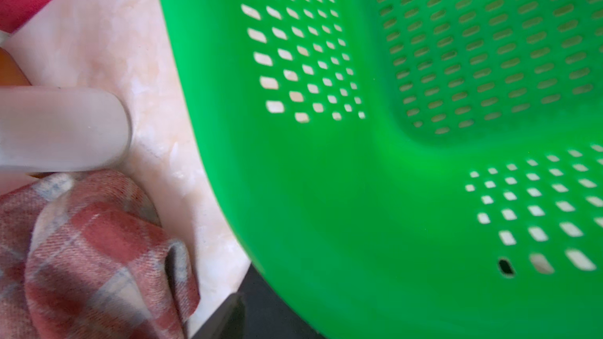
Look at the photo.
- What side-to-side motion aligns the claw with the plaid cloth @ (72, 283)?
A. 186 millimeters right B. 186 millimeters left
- B. 186 millimeters left
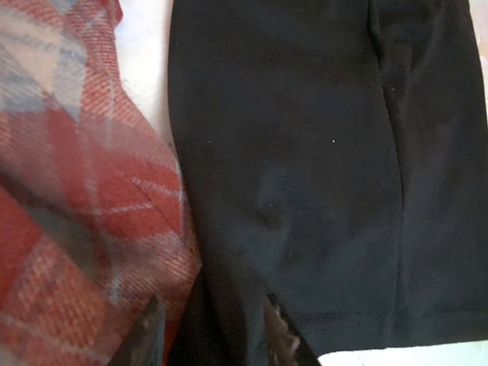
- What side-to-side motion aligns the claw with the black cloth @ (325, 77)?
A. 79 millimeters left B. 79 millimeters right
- B. 79 millimeters right
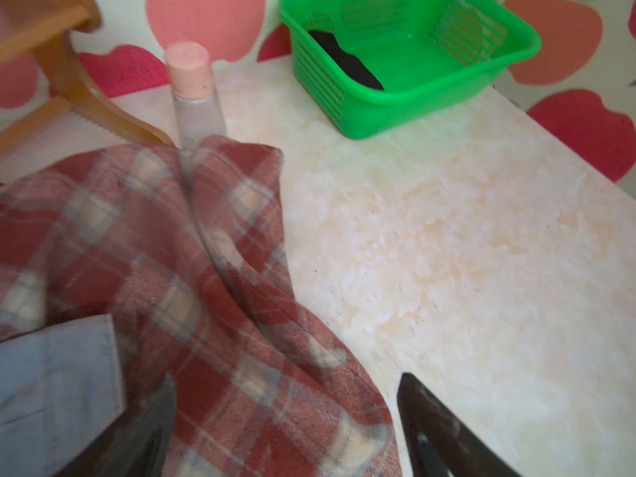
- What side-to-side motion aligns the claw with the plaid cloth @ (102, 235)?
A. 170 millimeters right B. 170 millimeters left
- B. 170 millimeters left
